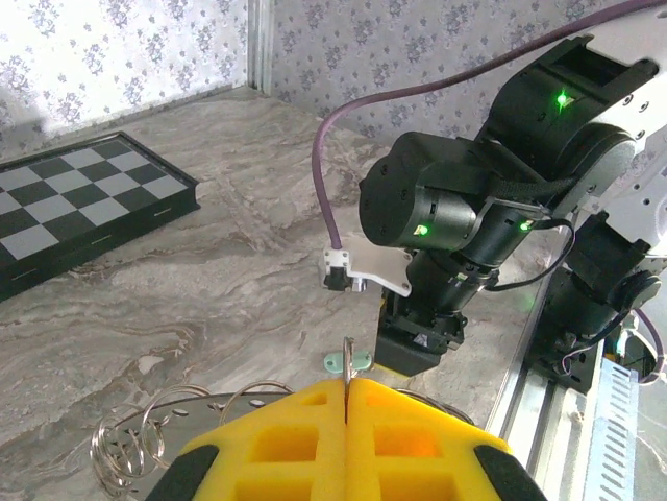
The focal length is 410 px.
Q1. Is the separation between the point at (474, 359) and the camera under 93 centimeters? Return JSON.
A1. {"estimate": true}

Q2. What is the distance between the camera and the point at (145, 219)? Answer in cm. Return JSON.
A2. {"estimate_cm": 49.5}

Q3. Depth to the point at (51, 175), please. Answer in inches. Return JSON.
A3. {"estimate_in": 19.7}

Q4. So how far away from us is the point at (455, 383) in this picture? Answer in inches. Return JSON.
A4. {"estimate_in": 16.4}

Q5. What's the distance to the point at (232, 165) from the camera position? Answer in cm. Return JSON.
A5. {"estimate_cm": 65.7}

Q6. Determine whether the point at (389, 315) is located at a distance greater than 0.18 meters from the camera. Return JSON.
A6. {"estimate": true}

